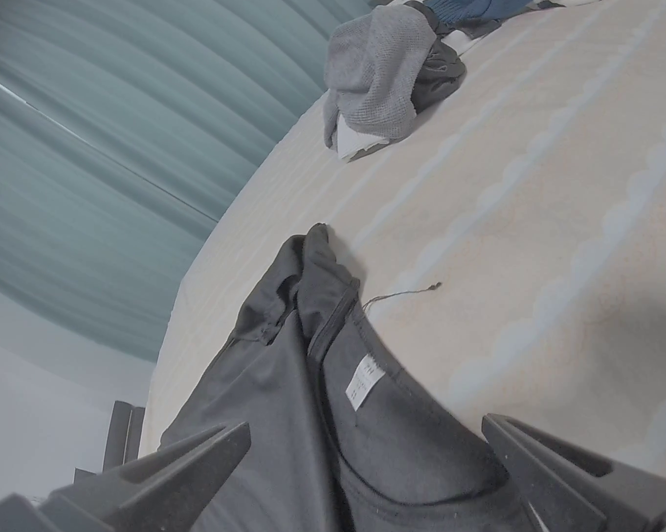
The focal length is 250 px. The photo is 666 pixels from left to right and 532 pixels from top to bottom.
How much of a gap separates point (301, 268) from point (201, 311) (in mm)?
493

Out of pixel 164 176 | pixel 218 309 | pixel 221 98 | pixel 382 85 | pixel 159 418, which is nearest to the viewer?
pixel 382 85

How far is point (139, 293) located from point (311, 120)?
1760 mm

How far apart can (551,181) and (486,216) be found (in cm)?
4.6

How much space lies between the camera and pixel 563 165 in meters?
0.112

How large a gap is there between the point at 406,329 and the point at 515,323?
6.3cm

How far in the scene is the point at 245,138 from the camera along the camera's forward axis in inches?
51.53

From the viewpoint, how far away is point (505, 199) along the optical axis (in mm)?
134

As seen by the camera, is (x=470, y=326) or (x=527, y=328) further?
(x=470, y=326)

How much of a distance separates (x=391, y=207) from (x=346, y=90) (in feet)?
0.590

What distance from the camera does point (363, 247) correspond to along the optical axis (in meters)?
0.215

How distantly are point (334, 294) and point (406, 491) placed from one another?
0.130 m

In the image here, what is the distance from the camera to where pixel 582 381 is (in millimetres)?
65

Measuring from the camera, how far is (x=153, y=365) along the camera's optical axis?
6.773 ft

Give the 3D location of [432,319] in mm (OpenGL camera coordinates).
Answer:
(57, -30, -134)

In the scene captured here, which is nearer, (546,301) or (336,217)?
(546,301)

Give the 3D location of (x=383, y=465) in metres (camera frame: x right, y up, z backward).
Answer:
(0.025, -0.107, -0.109)

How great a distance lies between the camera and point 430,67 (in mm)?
230

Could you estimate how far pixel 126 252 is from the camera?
1.460 metres

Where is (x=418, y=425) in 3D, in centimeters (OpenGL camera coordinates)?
(4.2, -8.0, -10.8)

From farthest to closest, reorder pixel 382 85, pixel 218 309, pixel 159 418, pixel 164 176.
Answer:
pixel 164 176, pixel 159 418, pixel 218 309, pixel 382 85

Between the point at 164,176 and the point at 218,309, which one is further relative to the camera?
the point at 164,176

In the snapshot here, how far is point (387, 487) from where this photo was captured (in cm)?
10.0
